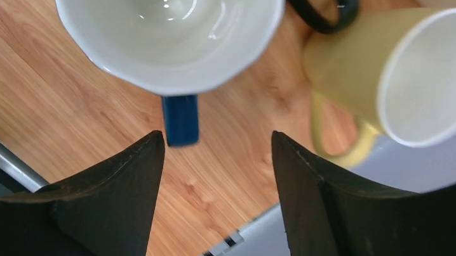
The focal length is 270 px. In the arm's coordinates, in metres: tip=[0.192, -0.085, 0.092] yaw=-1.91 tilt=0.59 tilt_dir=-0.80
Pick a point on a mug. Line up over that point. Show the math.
Mug: pixel (423, 77)
Going straight down, the gripper lands at: (184, 95)
Error right in the picture ≈ 0.162 m
Error up in the picture ≈ 0.019 m
Picture right, in the arm's axes = (cos(yaw), sin(yaw)) = (cos(-1.91), sin(-1.91)) = (-0.333, -0.943)
Picture up, in the arm's axes = (-sin(yaw), cos(yaw)) = (0.943, -0.333)
Move = error right * picture right + error up * picture up = 0.162 * (-0.333, -0.943) + 0.019 * (0.943, -0.333) = (-0.036, -0.159) m
New position = tip + move = (0.192, -0.085) + (-0.036, -0.159) = (0.156, -0.244) m
Length of the move = sqrt((-0.036)^2 + (-0.159)^2) = 0.163 m
Lined up to begin with (within 0.02 m)? 0.163 >= 0.02, so no
